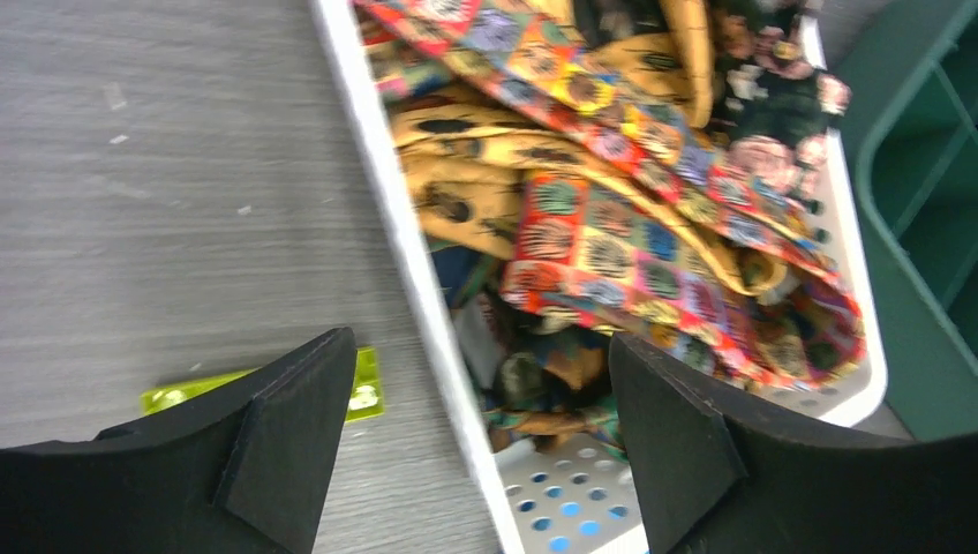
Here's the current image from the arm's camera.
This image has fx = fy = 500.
<question>How far forward, along the gripper's axis, is the green divided tray at (908, 69) from the tips of the jaws in millimetres? Use a full sentence.</question>
<answer>For the fingertips to be even with the green divided tray at (908, 69), the arm must advance 168 mm.</answer>
<question>Camera-to-basket at (599, 525) range in millimetres? Use a full sentence.</question>
<answer>The basket at (599, 525) is at a depth of 208 mm.</answer>
<question>You're trying to reach the basket at (599, 525). Move left or right? Use a full sentence.</question>
<answer>To grasp the basket at (599, 525), the jaws have to slide right.</answer>
